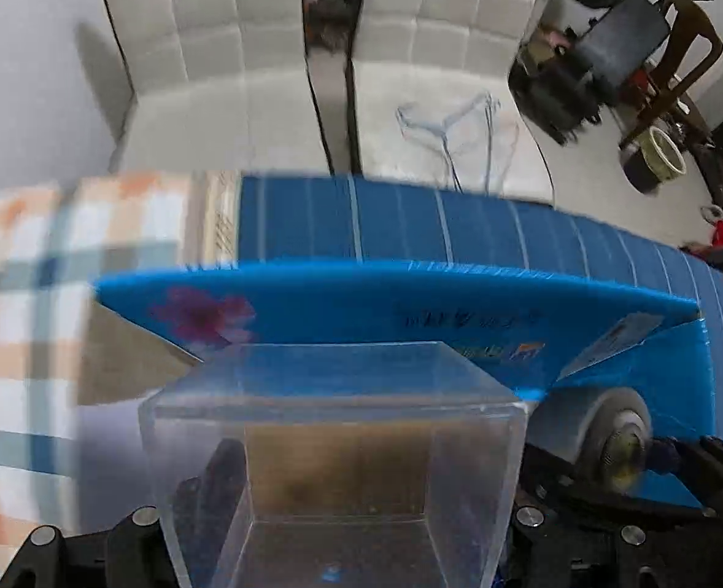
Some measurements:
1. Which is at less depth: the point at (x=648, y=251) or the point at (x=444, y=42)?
point at (x=648, y=251)
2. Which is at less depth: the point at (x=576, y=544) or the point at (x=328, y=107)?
point at (x=576, y=544)
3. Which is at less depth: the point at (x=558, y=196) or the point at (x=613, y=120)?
point at (x=558, y=196)
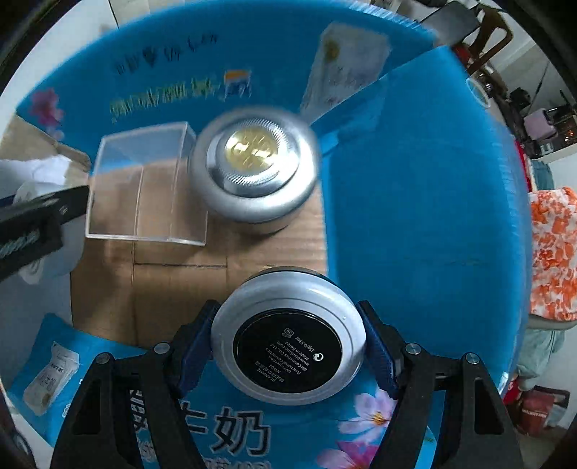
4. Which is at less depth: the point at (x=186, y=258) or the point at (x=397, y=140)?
point at (x=397, y=140)
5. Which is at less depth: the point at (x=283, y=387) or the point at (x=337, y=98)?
point at (x=283, y=387)
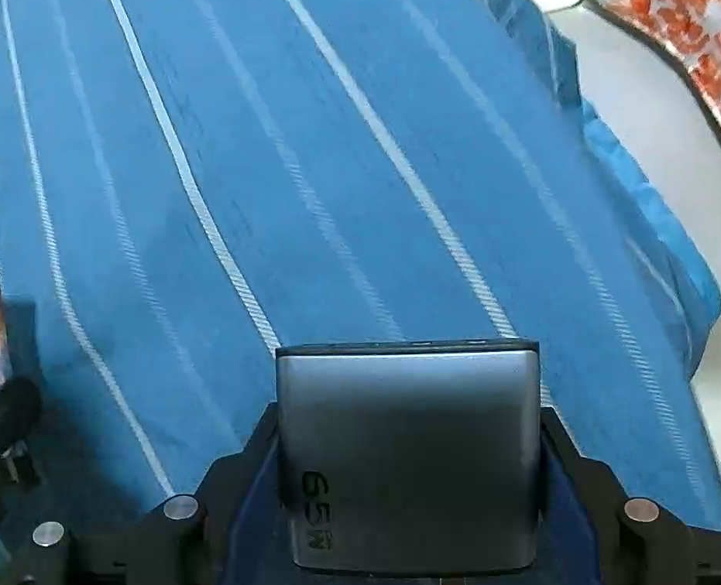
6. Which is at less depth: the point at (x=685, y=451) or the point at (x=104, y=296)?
point at (x=685, y=451)
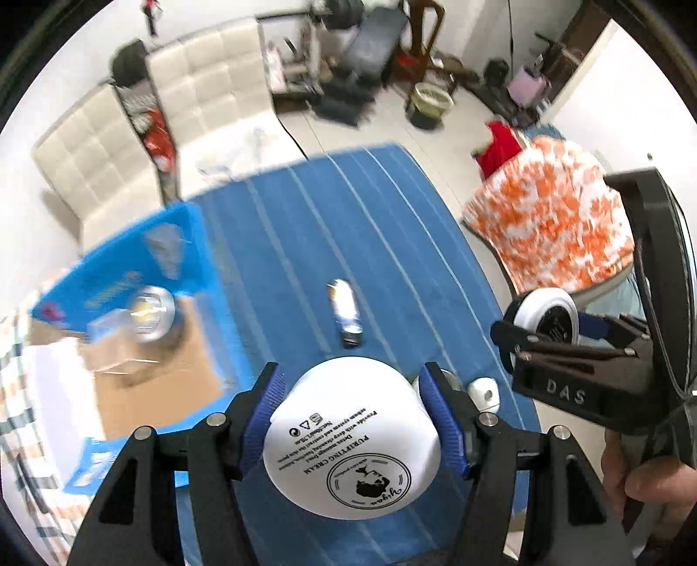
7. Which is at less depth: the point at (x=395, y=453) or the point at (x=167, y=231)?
point at (x=395, y=453)
